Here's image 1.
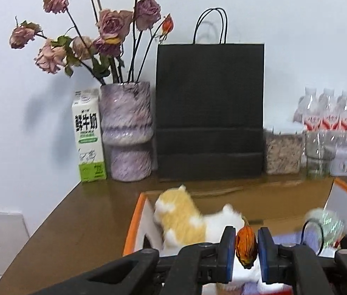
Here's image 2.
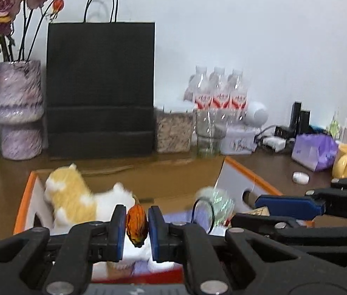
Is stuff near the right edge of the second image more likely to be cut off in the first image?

yes

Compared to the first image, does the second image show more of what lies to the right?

yes

